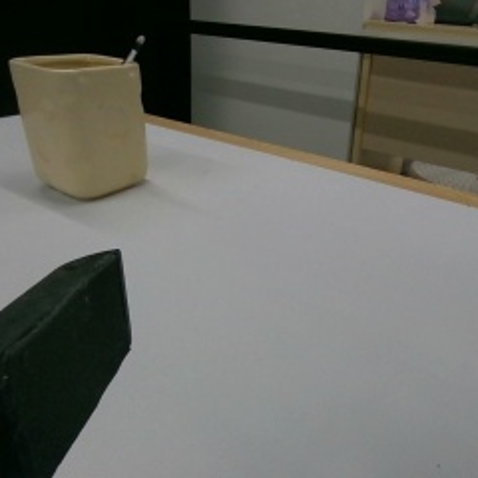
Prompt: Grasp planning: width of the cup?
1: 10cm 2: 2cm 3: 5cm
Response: 1

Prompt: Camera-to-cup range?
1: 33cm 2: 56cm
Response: 1

